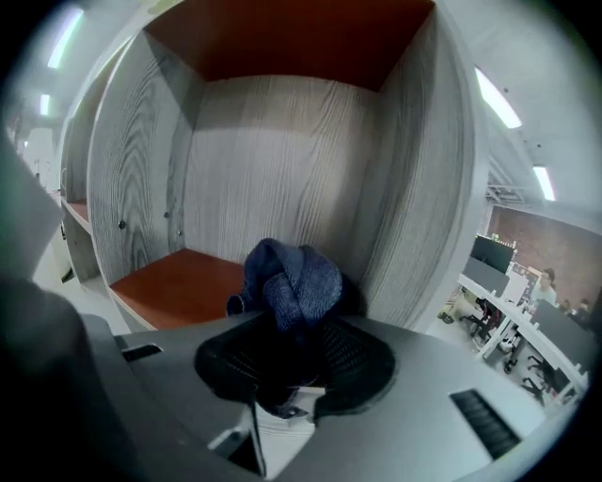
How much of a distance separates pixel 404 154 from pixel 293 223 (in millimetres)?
133

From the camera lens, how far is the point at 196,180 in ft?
0.548

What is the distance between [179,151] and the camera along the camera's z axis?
0.458 feet

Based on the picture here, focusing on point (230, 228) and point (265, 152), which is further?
point (230, 228)

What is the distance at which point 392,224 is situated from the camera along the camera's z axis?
9.1cm

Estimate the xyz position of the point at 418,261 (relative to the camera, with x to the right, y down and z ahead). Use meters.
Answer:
(0.065, 0.012, 0.064)

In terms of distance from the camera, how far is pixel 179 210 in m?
0.171

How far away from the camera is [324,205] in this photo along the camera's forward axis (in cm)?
16.5

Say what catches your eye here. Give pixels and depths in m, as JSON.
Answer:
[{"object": "wad", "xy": [293, 281], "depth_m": 0.088}]

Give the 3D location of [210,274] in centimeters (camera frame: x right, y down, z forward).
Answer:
(-11.4, 4.5, 16.2)

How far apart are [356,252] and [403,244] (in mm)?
68

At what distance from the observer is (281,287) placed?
3.43 inches

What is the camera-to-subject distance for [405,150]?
0.079m

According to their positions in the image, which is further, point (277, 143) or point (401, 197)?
point (277, 143)

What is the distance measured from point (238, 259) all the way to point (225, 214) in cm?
6.6

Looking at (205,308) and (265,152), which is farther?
(265,152)

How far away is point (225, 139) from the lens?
0.150 meters

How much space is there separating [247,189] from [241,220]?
0.041 meters
